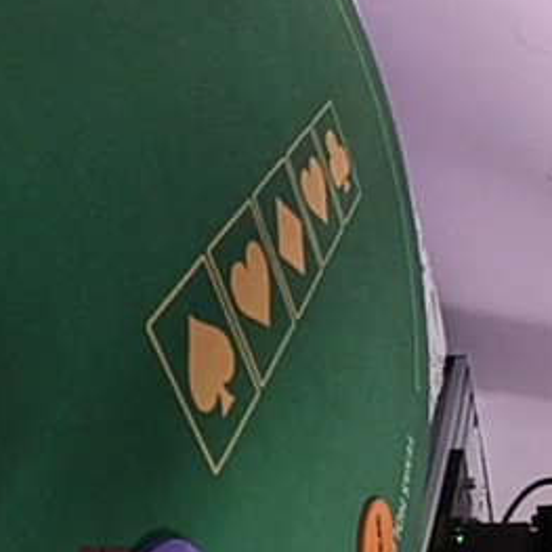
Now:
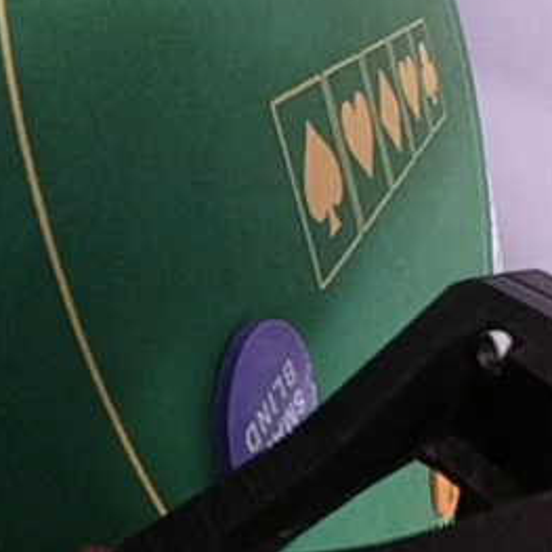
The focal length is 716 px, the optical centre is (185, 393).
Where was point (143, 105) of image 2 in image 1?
[9, 417]
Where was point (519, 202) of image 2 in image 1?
[453, 234]
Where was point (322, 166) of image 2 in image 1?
[209, 352]
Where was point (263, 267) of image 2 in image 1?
[149, 493]
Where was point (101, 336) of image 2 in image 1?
out of view
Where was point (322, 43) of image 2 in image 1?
[204, 215]
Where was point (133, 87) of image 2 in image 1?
out of view
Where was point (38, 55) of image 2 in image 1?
out of view
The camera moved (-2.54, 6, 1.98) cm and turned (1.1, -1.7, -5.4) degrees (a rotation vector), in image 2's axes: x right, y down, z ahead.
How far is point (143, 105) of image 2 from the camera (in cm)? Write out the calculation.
In image 1: (9, 417)
Lens distortion: too large to triangulate
Depth by eye ≈ 13.0 cm
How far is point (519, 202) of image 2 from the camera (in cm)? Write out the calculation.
In image 1: (453, 234)
Lens distortion: too large to triangulate
Depth by eye ≈ 54.6 cm
